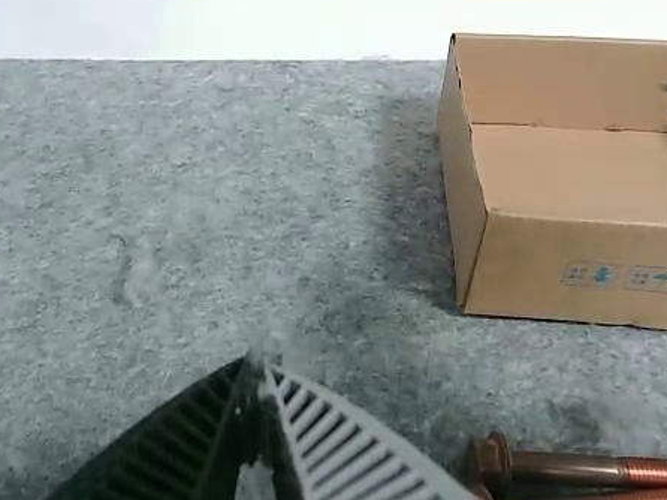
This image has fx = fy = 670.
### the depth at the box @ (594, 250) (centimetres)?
Estimated at 24.2cm.

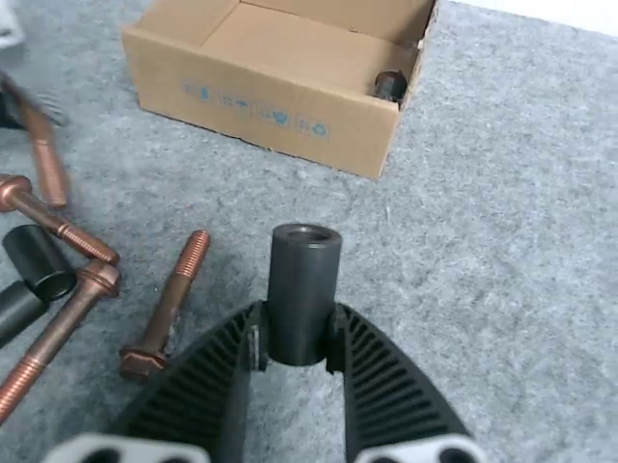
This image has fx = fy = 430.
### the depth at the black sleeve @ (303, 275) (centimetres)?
Estimated at 10.9cm.

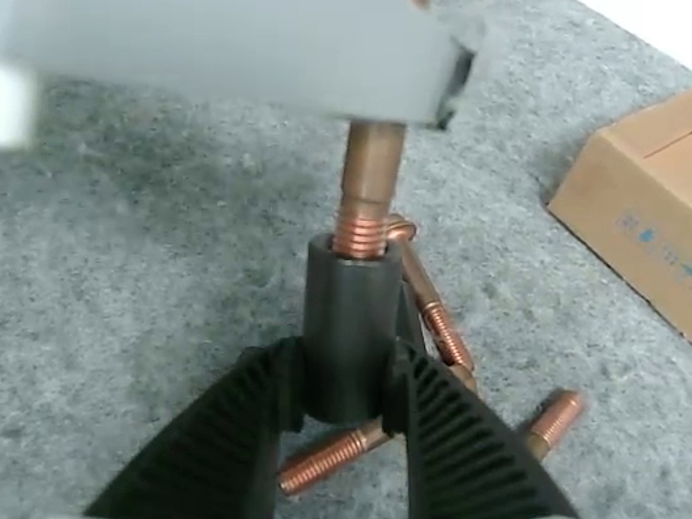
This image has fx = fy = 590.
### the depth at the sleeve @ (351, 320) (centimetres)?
Estimated at 10.4cm.

